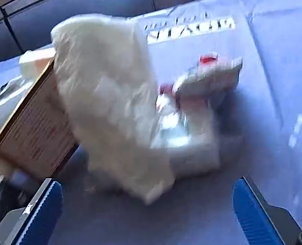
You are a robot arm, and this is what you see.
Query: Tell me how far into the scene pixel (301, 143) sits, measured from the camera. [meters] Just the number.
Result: 0.208
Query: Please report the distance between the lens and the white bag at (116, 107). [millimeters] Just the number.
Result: 192
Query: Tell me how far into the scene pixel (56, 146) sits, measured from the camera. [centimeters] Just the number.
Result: 22.2
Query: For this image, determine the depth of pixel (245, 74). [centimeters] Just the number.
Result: 28.5
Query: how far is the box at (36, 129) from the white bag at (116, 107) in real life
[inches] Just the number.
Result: 2.8
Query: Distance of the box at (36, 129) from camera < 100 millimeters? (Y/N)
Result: N
